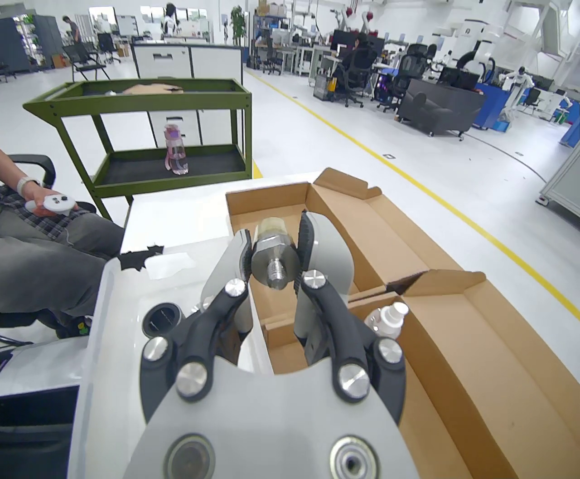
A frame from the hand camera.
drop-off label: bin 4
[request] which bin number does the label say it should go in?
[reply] the label says it should go in bin 4.
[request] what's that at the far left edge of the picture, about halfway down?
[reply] it's a seated person holding a white controller-like device.
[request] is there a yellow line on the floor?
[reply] yes, there is
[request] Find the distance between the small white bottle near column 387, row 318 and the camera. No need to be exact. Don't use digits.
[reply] twenty-five centimetres
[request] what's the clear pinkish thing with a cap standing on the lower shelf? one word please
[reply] bottle
